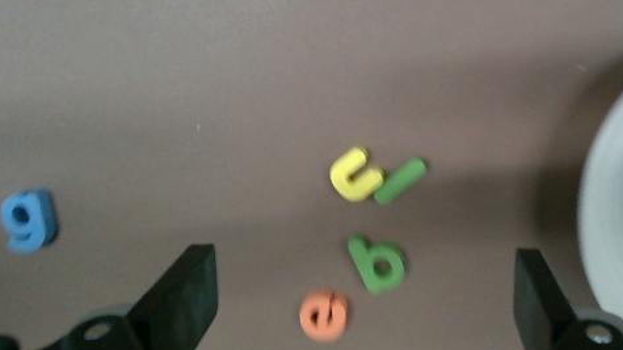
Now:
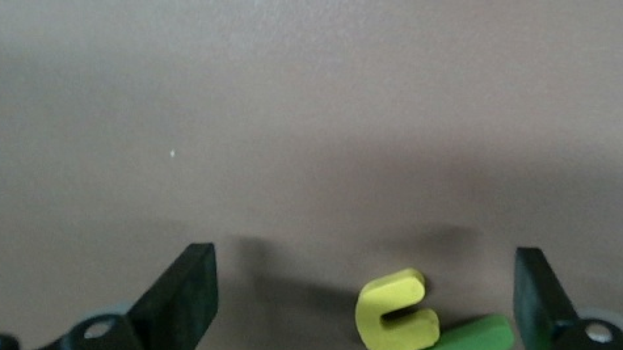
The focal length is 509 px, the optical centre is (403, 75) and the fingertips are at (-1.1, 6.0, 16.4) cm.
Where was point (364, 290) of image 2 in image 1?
[333, 166]
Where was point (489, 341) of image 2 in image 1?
[411, 172]
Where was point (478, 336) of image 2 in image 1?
[405, 171]
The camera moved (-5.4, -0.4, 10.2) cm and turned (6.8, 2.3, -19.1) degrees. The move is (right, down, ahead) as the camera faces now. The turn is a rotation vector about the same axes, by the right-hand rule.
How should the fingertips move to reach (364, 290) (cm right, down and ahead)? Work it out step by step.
In image 1: (333, 166)
Lens distortion: small
Corrected for the turn = (333, 166) rotated by (-6.8, -2.3, 19.1) degrees = (273, 197)
Disparity in y = 197 - 290 = -93 px
Pixels from centre = 197 - 75 = 122 px
Depth = (focal length × move down - pixels from centre × move ahead) / disparity = (509 × (-0.4) - 122 × 10.2) / (-93) = (-203.6 - 1244.4) / (-93) = -1448 / (-93) = 15.6 cm
Right of the camera = (x - centre x) × depth / focal length = (364 - 403) × 15.6 / 509 = -1.2 cm
Down from the camera = (y - centre y) × depth / focal length = (290 - 75) × 15.6 / 509 = 6.6 cm
From the fingertips = (right, down, depth) - fingertips = (-1.2, 6.6, 15.6) - (-1.1, 6.0, 16.4) = (-0.1, 0.6, -0.8) cm
Between the fingers? yes
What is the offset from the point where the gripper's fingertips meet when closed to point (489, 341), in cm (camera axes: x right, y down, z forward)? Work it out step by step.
In image 1: (411, 172)
Lens distortion: small
Corrected for the turn = (411, 172) rotated by (-6.8, -2.3, 19.1) degrees = (347, 229)
Disparity in x = 347 - 489 = -142 px
Pixels from centre = 347 - 403 = -56 px
Depth = (focal length × move right - pixels from centre × move ahead) / disparity = (509 × (-5.4) - (-56) × 10.2) / (-142) = (-2748.6 - (-571.2)) / (-142) = -2177.4 / (-142) = 15.3 cm
Right of the camera = (x - centre x) × depth / focal length = (489 - 403) × 15.3 / 509 = 2.6 cm
Down from the camera = (y - centre y) × depth / focal length = (341 - 75) × 15.3 / 509 = 8.0 cm
From the fingertips = (right, down, depth) - fingertips = (2.6, 8.0, 15.3) - (-1.1, 6.0, 16.4) = (3.7, 2.0, -1.1) cm
Between the fingers? no
